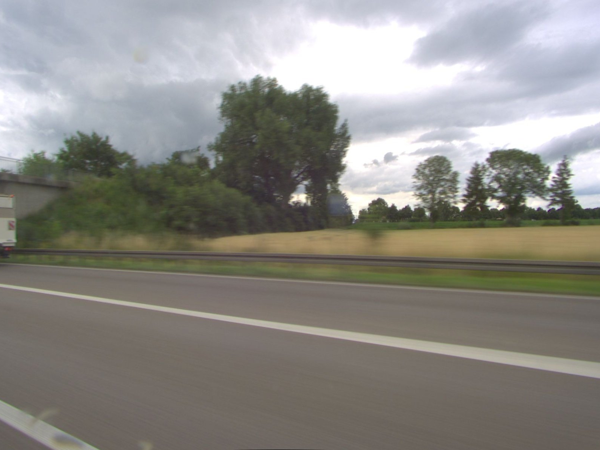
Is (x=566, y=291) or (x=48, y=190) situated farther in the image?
(x=48, y=190)

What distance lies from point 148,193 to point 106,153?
23568mm

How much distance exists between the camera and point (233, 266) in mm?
14747

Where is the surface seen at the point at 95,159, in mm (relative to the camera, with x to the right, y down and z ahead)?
(-31787, -9734, 55428)

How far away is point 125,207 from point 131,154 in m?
10.2

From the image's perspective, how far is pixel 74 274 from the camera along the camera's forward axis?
13085 mm

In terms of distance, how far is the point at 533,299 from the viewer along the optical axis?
8434 mm

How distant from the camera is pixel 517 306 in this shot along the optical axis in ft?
24.9

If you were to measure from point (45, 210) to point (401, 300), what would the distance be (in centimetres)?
3327

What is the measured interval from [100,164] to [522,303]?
58393 mm

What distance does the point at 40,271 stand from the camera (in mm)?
14291

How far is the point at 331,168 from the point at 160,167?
3354 cm

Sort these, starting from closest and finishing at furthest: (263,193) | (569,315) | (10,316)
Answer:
1. (10,316)
2. (569,315)
3. (263,193)

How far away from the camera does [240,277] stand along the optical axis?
12.3m

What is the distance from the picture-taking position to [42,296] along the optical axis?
8554 millimetres

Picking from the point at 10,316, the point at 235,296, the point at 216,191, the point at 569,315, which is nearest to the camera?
the point at 10,316

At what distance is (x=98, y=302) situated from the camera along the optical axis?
25.4 feet

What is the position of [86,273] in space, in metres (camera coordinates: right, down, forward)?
(-8.01, 1.76, 13.32)

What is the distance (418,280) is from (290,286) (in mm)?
3767

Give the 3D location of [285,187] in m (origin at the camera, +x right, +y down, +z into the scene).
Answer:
(-2.42, -5.95, 61.33)

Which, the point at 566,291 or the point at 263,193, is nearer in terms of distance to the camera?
the point at 566,291

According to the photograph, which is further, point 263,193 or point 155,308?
point 263,193

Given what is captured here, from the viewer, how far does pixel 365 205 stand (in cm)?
1581
